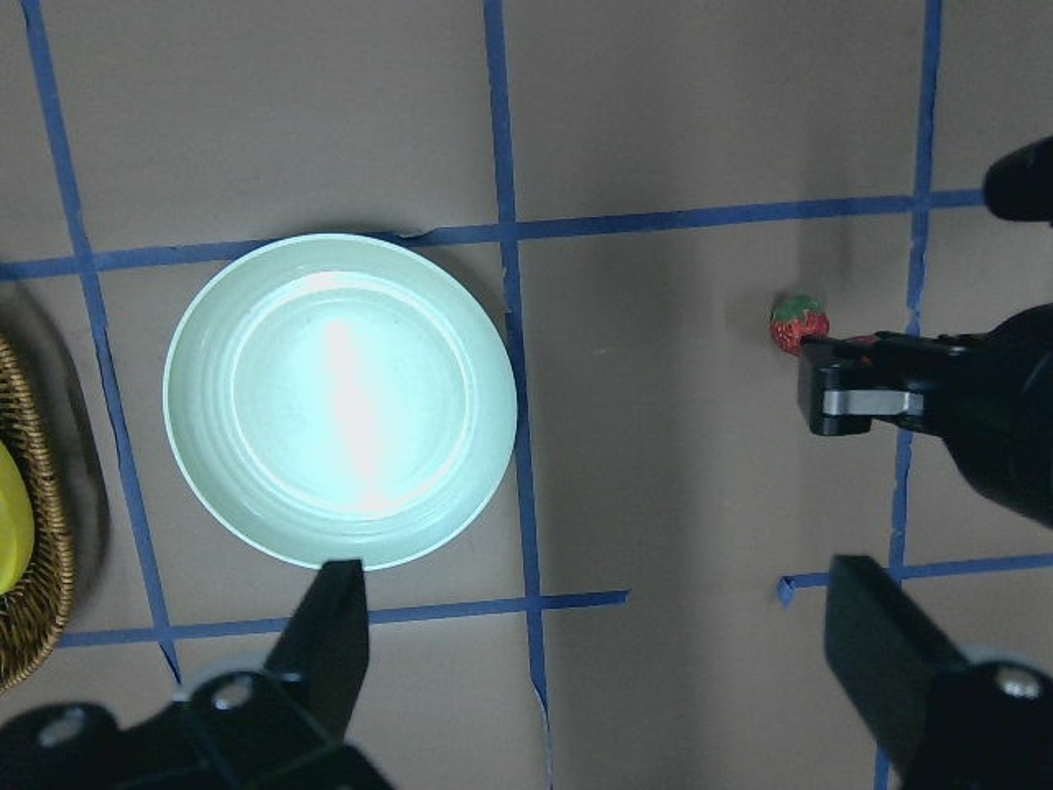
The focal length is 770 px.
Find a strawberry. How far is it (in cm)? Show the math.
Position in the image: (798, 316)
Edges: (773, 340), (820, 306)
Size in pixels = sqrt((820 - 773)^2 + (340 - 306)^2) = 58 px
Actual size: about 3.1 cm
Depth = focal length * actual size / size in pixels = 770 * 3.1 / 58 = 41.2 cm
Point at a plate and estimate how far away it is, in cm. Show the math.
Position in the image: (341, 387)
Edges: (163, 396), (515, 406)
Size in pixels = sqrt((515 - 163)^2 + (406 - 396)^2) = 352 px
Actual size: about 19.7 cm
Depth = focal length * actual size / size in pixels = 770 * 19.7 / 352 = 43.1 cm
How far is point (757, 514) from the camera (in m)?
0.490
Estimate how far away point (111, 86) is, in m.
0.407
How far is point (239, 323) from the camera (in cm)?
43.1
